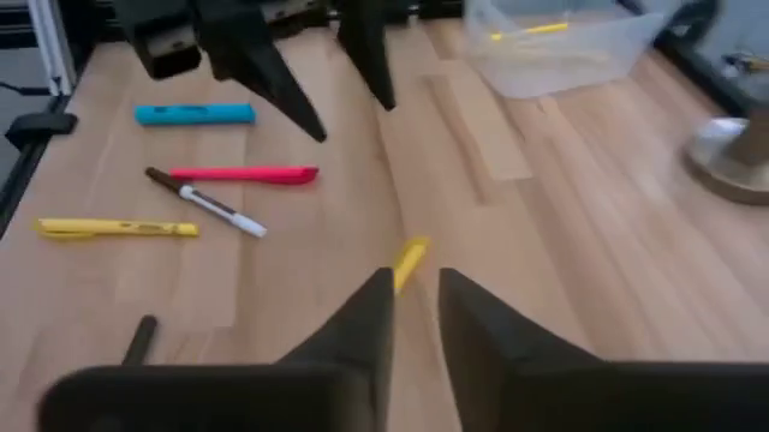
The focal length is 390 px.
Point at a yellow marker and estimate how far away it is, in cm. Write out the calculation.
Position in the image: (57, 228)
Opposite edges: (36, 229), (197, 229)
Size in pixels = 197 - 36 = 161 px
True size ≈ 12.9 cm
Depth = focal length · true size / size in pixels = 390 · 12.9 / 161 = 31.2 cm
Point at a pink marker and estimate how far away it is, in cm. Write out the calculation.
Position in the image: (268, 174)
Opposite edges: (171, 175), (315, 175)
Size in pixels = 315 - 171 = 144 px
True size ≈ 13.3 cm
Depth = focal length · true size / size in pixels = 390 · 13.3 / 144 = 36.0 cm
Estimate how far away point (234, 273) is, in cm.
30.3
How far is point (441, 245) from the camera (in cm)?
32.2
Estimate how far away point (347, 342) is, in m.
0.06
